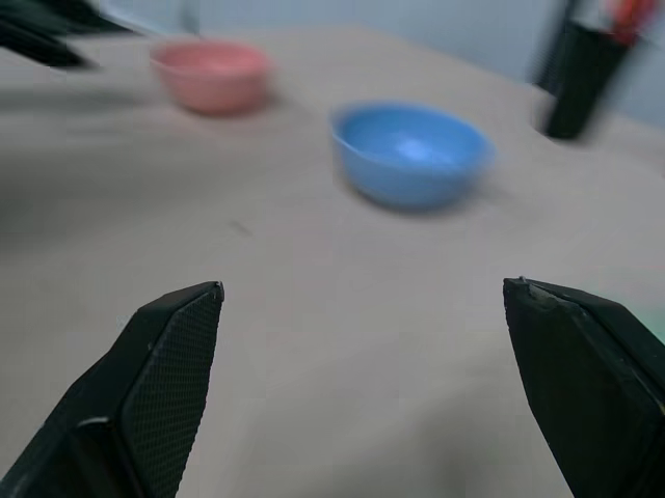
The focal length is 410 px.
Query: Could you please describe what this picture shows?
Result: This slightly blurry picture shows two dark gripper fingers in the foreground, with a blue bowl, a pink bowl and some dark objects on a light surface beyond them.
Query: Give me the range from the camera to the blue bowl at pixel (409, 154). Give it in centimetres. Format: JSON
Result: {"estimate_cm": 39.1}
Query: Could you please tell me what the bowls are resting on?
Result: A pale, flat surface
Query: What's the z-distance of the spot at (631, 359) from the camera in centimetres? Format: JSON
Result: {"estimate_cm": 6.2}
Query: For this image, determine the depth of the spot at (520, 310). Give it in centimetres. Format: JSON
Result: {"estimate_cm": 9.3}
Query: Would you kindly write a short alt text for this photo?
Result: A robot gripper's dark fingers frame a pale surface with a blue bowl and a pink bowl.
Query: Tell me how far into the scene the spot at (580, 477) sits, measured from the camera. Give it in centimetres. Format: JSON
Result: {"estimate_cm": 7.0}
